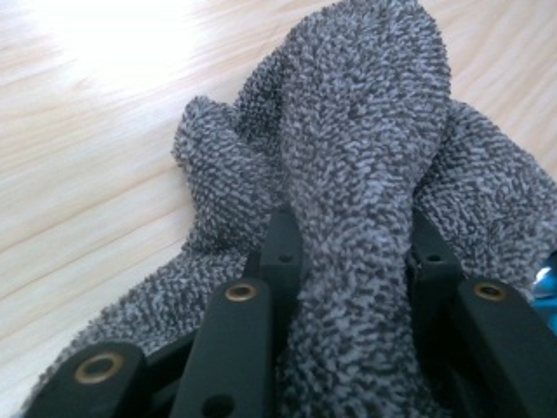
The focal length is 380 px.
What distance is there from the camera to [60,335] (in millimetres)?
106

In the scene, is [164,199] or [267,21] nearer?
[164,199]

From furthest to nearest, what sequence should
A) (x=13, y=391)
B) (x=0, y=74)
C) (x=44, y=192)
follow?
1. (x=0, y=74)
2. (x=44, y=192)
3. (x=13, y=391)

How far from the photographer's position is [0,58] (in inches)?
5.86

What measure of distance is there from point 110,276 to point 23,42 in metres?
0.10

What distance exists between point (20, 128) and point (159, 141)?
4.6cm

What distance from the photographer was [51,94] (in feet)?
0.47

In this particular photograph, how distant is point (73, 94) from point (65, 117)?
11 mm

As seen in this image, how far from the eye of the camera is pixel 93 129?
13.9 centimetres

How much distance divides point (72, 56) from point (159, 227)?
0.274 feet

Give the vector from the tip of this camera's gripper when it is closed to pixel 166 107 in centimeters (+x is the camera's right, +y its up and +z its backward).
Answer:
(-6.1, 4.6, -3.5)

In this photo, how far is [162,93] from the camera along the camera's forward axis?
0.15 meters

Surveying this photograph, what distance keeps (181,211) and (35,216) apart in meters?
0.04

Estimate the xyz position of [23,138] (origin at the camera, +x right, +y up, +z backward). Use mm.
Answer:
(-85, 24, -134)

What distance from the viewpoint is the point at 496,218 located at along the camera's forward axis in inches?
3.50

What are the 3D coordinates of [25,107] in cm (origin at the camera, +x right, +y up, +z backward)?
(-8.9, 3.6, -14.0)

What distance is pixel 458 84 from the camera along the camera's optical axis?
0.18 meters

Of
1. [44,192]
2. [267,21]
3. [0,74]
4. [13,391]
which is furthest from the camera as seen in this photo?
[267,21]

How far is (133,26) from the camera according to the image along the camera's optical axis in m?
0.17

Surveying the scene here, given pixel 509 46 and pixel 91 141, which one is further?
pixel 509 46

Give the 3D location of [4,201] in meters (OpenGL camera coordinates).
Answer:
(-0.084, 0.002, -0.122)

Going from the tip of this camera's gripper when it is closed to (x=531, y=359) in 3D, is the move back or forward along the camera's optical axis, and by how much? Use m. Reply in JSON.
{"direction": "back", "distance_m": 0.064}

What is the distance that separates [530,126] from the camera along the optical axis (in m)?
0.17

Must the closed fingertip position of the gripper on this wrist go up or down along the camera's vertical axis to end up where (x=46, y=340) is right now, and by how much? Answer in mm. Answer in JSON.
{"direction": "down", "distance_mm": 27}

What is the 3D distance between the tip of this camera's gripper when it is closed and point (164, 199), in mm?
60

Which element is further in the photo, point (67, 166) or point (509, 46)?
point (509, 46)

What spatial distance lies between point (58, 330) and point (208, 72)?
108mm
